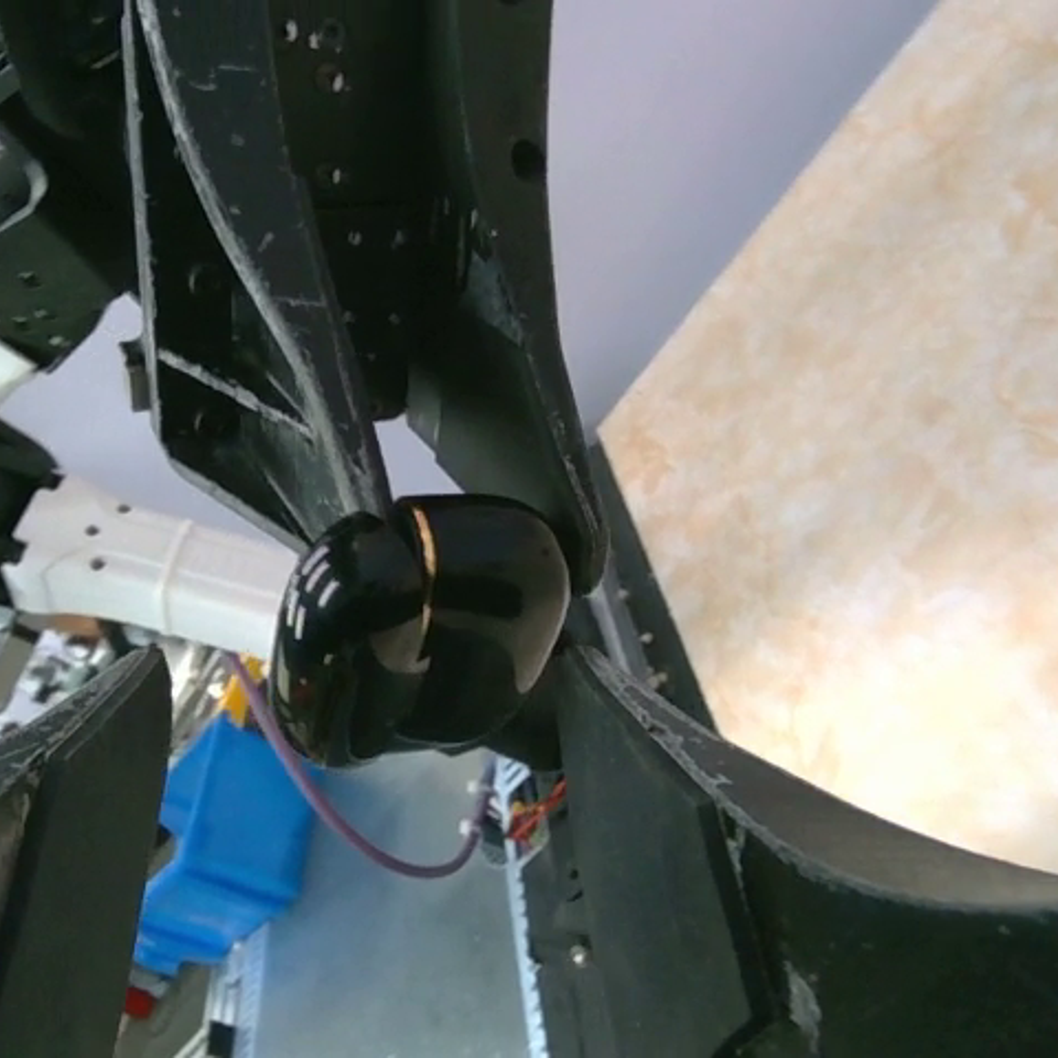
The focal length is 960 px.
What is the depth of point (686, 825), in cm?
8.9
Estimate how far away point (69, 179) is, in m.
0.272
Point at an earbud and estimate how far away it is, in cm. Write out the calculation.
Pixel: (426, 600)
Opposite edges: (276, 647), (568, 603)
Span in the image = √((568 − 276)² + (647 − 603)²) = 295 px
Real span ≈ 4.7 cm
Depth = focal length × real span / span in the image = 960 × 4.7 / 295 = 15.3 cm
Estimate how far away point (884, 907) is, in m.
0.056
